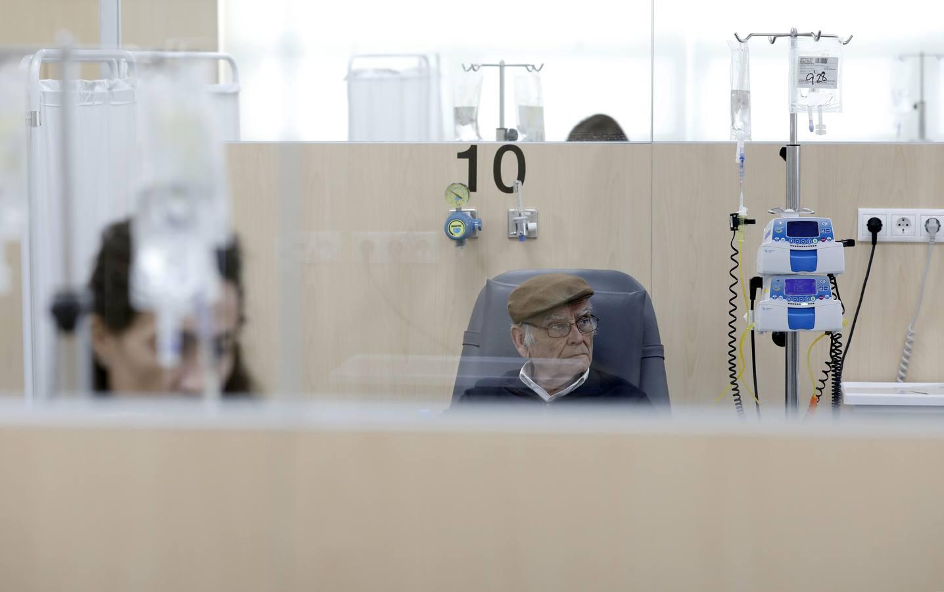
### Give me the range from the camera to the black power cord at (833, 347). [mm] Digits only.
3074

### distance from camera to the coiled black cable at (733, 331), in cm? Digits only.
325.0

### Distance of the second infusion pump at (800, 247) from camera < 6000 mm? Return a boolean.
true

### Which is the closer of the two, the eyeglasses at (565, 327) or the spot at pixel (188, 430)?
spot at pixel (188, 430)

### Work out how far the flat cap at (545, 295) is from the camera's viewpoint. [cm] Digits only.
292.5

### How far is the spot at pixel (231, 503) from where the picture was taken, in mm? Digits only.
1692

